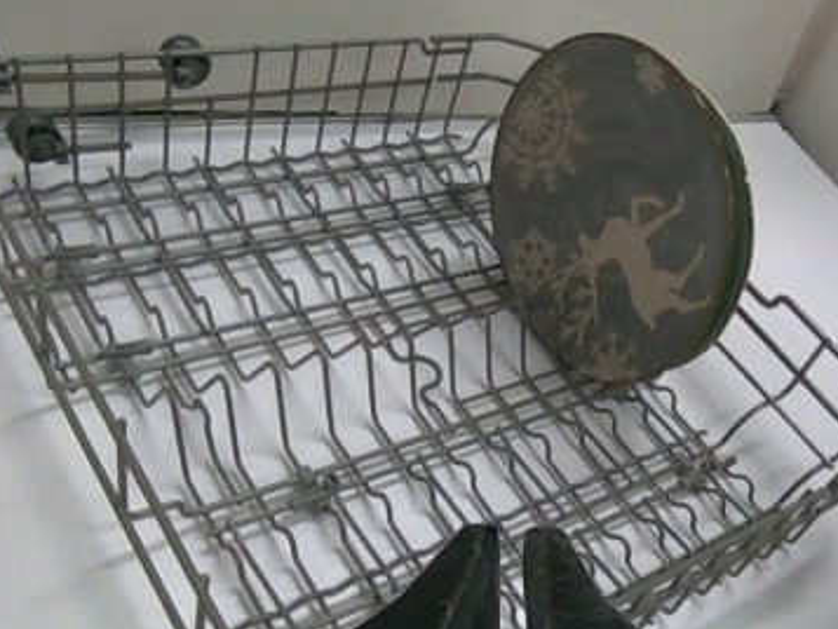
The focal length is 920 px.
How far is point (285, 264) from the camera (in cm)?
61.1
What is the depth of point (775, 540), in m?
0.550
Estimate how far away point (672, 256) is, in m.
0.543
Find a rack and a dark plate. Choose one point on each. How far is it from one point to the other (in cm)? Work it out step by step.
Rack: pixel (238, 249), depth ≈ 60.1 cm
Dark plate: pixel (618, 214), depth ≈ 56.7 cm
Offset in the image plane ≈ 24.7 cm
Depth offset = 60.1 − 56.7 = 3.4 cm
Distance = √(offset in the image plane² + depth offset²) = √(24.7² + 3.4²) = 24.9 cm
